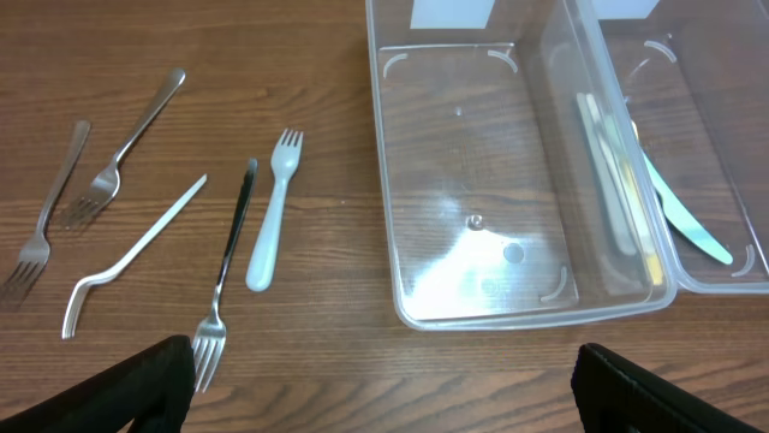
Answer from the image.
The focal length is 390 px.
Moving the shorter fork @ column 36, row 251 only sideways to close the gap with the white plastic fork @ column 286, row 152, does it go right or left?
right

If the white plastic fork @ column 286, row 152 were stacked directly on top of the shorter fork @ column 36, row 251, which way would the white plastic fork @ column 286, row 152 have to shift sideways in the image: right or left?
left

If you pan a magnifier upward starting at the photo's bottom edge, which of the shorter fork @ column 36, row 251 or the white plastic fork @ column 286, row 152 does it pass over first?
the shorter fork

